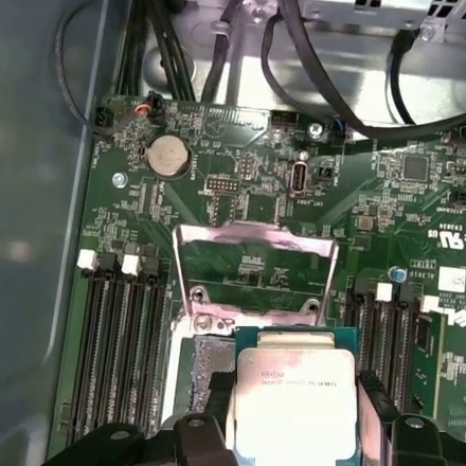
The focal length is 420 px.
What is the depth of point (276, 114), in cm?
20.9
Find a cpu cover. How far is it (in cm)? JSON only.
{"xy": [254, 237], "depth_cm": 20.7}
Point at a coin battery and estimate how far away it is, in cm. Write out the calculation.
Position in the image: (166, 153)
Edges: (152, 140), (185, 173)
Size in the image = √((185 − 152)² + (173 − 140)²) = 47 px
Physical size ≈ 2.3 cm
Distance = focal length × physical size / size in the image = 420 × 2.3 / 47 = 20.6 cm
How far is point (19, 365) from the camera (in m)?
0.173
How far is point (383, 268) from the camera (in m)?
0.205
